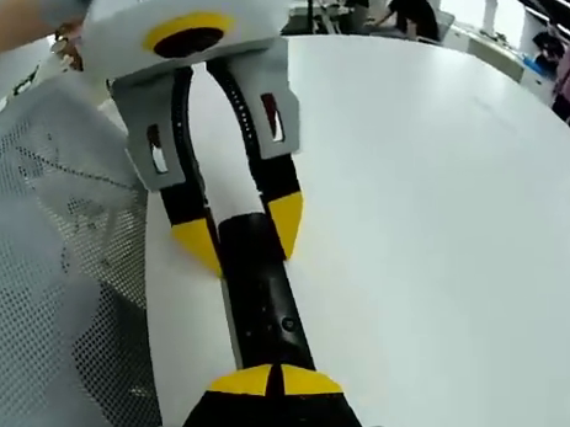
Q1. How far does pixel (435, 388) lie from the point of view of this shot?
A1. 0.115 metres

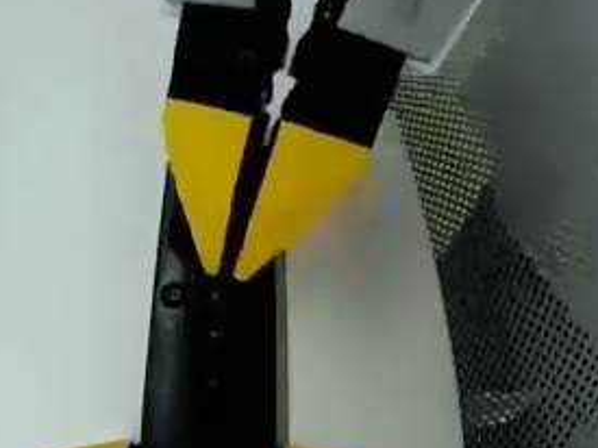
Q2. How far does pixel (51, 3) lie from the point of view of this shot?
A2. 0.223 metres

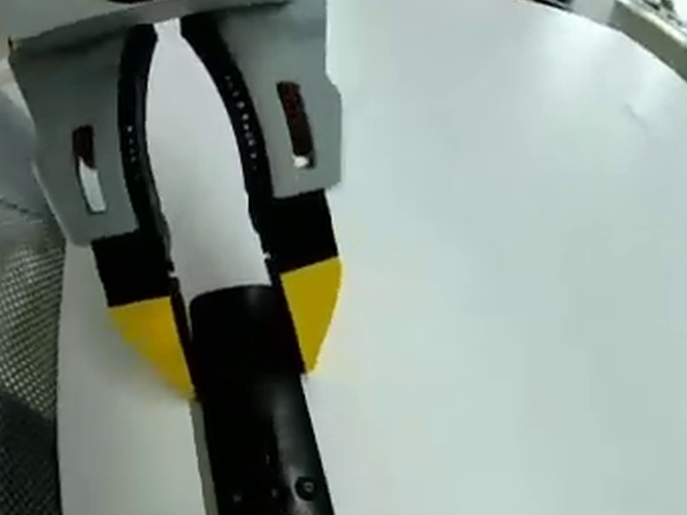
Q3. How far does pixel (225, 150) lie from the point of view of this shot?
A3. 0.259 metres

